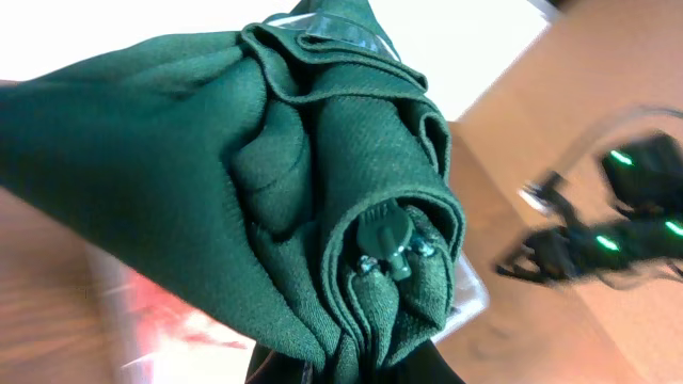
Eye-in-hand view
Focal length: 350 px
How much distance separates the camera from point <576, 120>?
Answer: Estimated at 33 in.
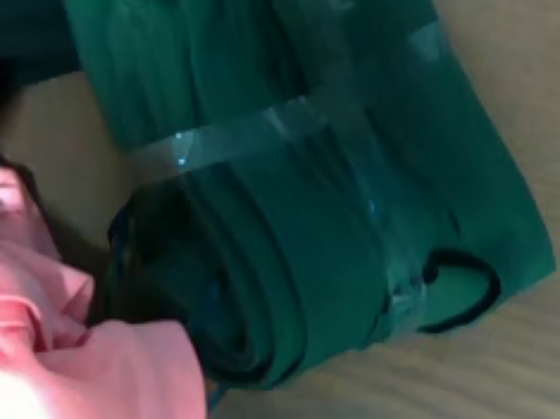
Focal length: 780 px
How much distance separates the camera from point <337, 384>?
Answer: Estimated at 11 in.
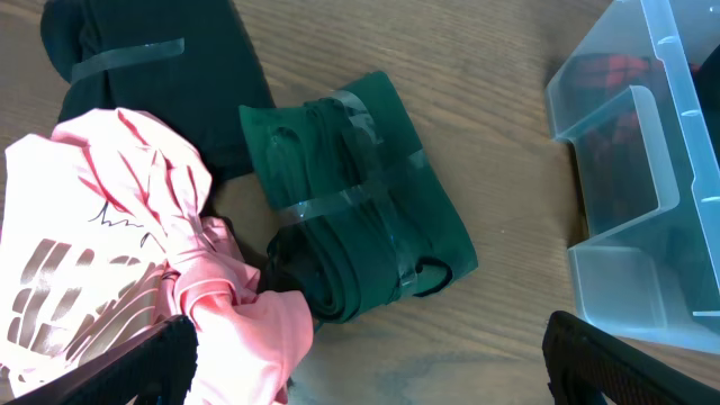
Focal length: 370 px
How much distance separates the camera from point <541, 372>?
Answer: Estimated at 11 in.
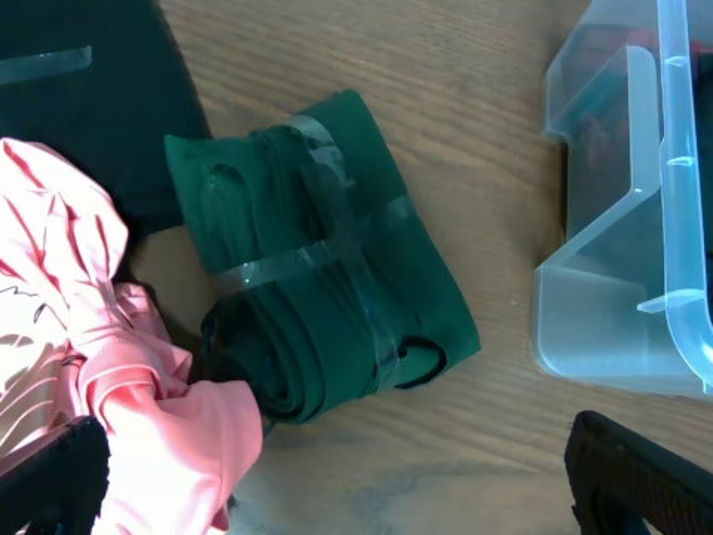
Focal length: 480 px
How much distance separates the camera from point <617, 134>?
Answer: Estimated at 11 in.
